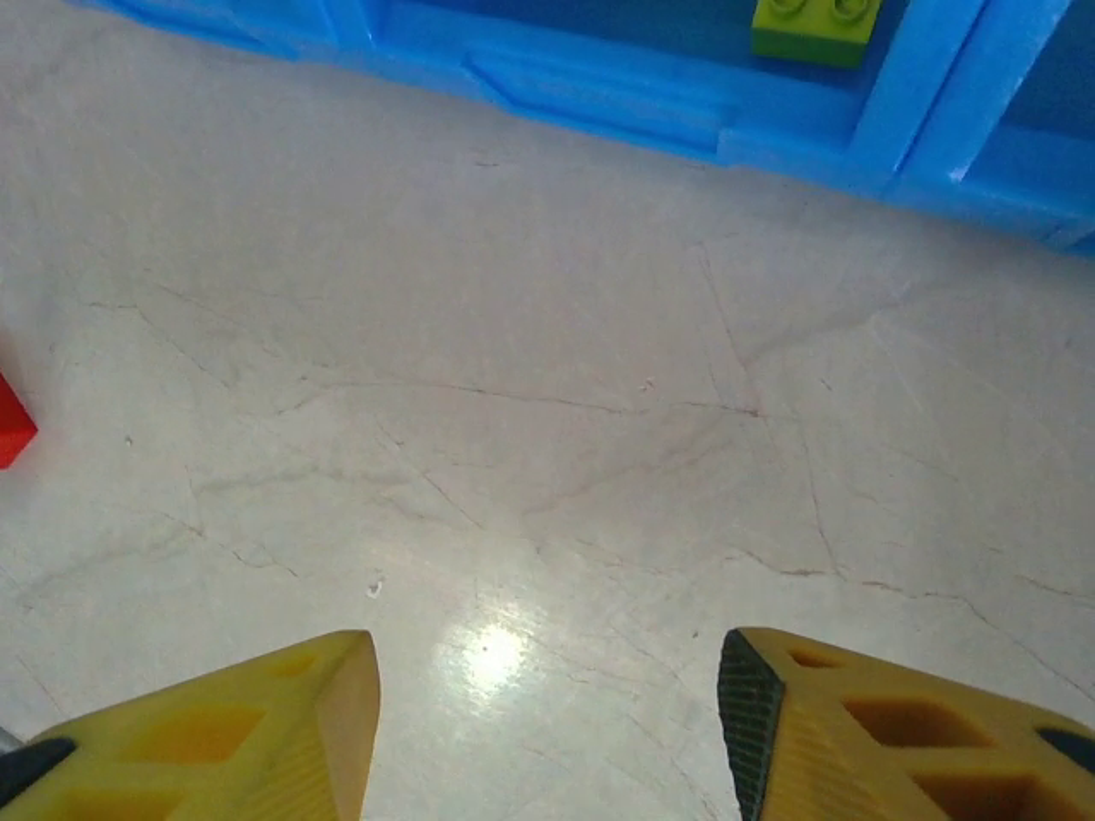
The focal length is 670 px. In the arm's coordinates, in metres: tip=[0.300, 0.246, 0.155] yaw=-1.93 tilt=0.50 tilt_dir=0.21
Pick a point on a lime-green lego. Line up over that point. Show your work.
Lime-green lego: pixel (827, 33)
Going straight down, the gripper lands at: (666, 499)
Gap right in the picture ~ 0.048 m
Gap up in the picture ~ 0.133 m
Picture right, in the arm's axes = (cos(yaw), sin(yaw)) = (cos(-1.93), sin(-1.93)) = (-0.352, -0.936)
Picture up, in the arm's axes = (-sin(yaw), cos(yaw)) = (0.936, -0.352)
Move = gap right * picture right + gap up * picture up = 0.048 * (-0.352, -0.936) + 0.133 * (0.936, -0.352) = (0.108, -0.092) m
Target = tip + move = (0.300, 0.246) + (0.108, -0.092) = (0.408, 0.154) m
Length of the move = sqrt(0.108**2 + (-0.092)**2) = 0.142 m
Lined up to begin with (within 0.02 m)? 0.142 >= 0.02, so no
